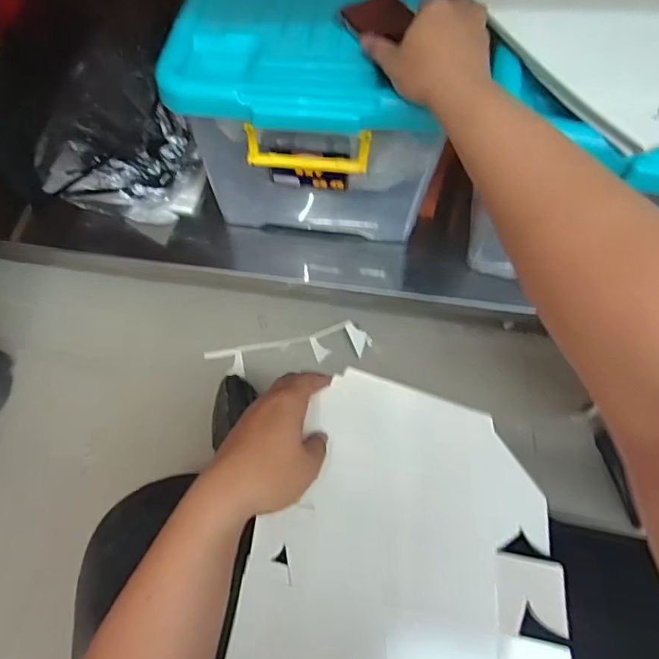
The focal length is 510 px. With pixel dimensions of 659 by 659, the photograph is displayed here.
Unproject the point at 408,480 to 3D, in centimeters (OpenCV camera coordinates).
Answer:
(6.6, 13.4, 54.0)

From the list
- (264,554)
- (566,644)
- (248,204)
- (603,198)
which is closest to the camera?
(603,198)

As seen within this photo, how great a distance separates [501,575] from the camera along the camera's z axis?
533 mm

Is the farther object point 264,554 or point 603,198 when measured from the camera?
point 264,554

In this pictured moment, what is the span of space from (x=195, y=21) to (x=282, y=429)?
467 millimetres

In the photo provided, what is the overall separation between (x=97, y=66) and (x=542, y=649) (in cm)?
83.5

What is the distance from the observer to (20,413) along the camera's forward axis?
29.33 inches

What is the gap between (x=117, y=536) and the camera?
1.519 ft

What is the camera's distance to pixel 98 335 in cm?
81.1

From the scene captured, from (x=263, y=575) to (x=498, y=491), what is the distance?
0.809 feet

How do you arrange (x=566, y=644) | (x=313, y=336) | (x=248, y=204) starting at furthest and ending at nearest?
(x=313, y=336) > (x=248, y=204) > (x=566, y=644)

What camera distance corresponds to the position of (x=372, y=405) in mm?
542

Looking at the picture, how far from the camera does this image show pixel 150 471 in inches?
31.59

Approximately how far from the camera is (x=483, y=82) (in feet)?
1.277

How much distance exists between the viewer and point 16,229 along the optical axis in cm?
81.0

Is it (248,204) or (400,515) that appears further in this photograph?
(248,204)

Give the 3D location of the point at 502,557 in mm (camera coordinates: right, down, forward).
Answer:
(145, 193, 538)

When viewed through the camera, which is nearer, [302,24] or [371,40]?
[371,40]

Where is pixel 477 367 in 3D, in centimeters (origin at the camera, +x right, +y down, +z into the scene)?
(18.6, 3.8, 73.8)

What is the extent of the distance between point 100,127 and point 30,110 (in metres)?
0.121

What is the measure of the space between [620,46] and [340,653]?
60.7 centimetres

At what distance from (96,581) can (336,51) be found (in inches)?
22.60

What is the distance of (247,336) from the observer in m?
0.830
